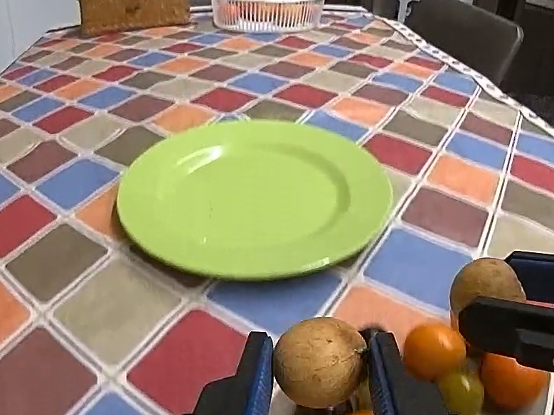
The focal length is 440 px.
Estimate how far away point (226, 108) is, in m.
0.507
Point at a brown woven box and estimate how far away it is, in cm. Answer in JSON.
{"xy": [161, 3], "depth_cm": 83.2}
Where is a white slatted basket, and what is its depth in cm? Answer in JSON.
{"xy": [263, 6], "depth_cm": 80.9}
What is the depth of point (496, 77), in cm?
69.2
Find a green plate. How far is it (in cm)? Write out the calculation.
Position in the image: (244, 198)
Edges: (116, 200), (391, 200)
Apparent span = 391 - 116 = 275 px
Physical span ≈ 21.7 cm
Depth = focal length · physical span / apparent span = 440 · 21.7 / 275 = 34.7 cm
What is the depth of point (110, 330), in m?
0.246
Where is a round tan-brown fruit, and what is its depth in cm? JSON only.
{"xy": [318, 368], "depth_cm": 11.5}
